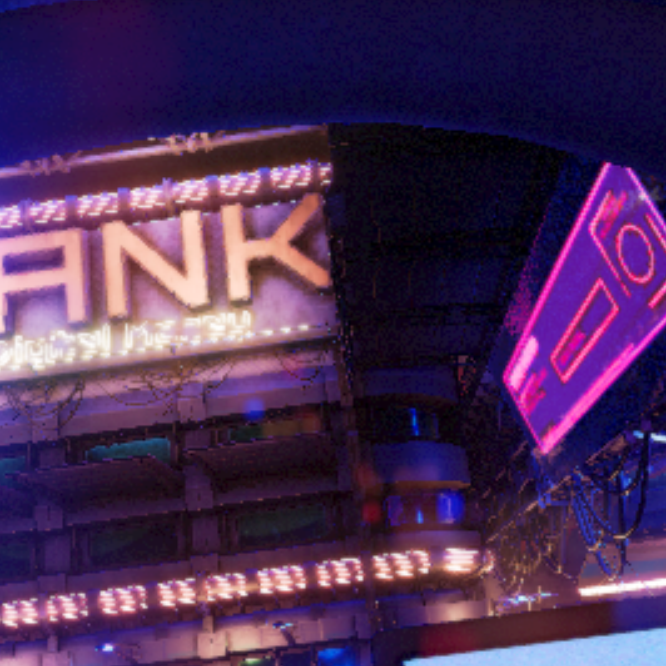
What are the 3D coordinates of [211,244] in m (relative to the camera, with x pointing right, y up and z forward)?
(-4.09, 2.77, 27.79)

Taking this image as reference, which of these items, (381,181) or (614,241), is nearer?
(614,241)

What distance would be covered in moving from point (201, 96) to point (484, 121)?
2.49 meters

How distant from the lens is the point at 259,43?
677cm

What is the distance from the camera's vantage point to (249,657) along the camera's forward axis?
959 inches

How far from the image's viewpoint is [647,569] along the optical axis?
76.3m

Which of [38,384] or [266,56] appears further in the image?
[38,384]

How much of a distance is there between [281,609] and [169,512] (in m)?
4.90

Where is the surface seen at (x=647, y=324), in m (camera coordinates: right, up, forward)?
(5.47, 0.06, 14.08)

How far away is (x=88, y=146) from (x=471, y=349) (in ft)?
64.4

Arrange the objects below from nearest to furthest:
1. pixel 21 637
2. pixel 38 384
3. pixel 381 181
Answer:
1. pixel 381 181
2. pixel 21 637
3. pixel 38 384

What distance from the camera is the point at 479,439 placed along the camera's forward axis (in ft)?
112

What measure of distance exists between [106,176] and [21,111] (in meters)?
27.7

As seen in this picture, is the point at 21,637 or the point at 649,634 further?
the point at 21,637

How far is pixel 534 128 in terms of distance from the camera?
7.35 meters

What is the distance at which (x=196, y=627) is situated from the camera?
24302 millimetres

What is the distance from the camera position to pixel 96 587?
25.0 meters

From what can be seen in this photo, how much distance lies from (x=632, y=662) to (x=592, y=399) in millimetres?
10842

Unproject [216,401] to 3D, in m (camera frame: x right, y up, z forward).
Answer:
(-3.91, -2.48, 26.93)

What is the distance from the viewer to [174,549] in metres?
25.9

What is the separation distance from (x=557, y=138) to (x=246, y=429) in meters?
21.1

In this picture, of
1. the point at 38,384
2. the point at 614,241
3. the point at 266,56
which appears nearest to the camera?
the point at 266,56

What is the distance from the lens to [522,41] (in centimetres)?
646
